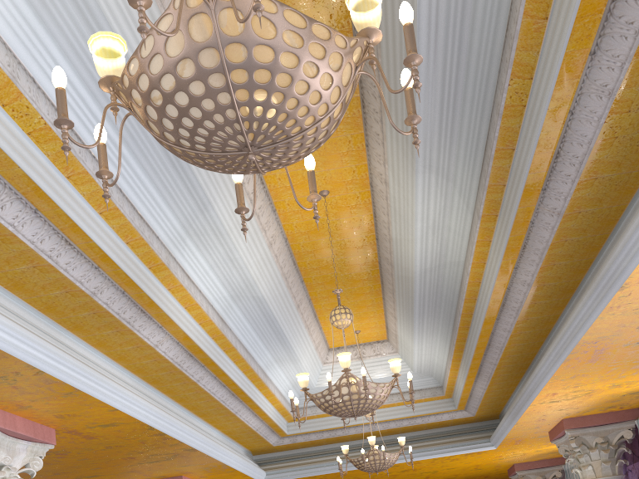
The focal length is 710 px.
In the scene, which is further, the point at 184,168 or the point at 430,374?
the point at 430,374

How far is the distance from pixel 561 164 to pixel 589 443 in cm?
626

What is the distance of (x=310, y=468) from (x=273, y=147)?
10.0m

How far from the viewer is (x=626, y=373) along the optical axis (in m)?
7.36

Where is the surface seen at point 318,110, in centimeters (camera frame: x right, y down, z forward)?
(0, -36, 230)

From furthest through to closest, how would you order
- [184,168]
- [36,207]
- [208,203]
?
1. [208,203]
2. [184,168]
3. [36,207]

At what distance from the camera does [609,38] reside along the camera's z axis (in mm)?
3679

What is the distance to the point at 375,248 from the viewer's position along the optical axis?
7.96m

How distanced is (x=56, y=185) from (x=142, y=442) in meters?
3.86

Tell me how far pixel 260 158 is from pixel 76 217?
262 cm

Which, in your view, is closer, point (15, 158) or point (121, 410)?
point (15, 158)

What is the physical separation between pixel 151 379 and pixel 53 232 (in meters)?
3.05

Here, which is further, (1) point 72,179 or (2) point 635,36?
(1) point 72,179

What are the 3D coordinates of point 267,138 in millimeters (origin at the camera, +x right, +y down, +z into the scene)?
(-148, -279, 2283)

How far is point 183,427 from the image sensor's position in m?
7.56

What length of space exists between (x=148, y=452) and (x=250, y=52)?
6.77 metres

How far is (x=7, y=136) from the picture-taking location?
13.1 feet

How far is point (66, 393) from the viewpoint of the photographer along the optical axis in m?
5.54

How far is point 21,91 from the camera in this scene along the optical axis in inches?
155

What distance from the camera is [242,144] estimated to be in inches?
90.0

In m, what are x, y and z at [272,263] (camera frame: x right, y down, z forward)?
(-0.47, 0.24, 7.38)

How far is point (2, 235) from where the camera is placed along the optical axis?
14.6ft

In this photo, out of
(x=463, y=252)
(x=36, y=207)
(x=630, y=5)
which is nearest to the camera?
(x=630, y=5)
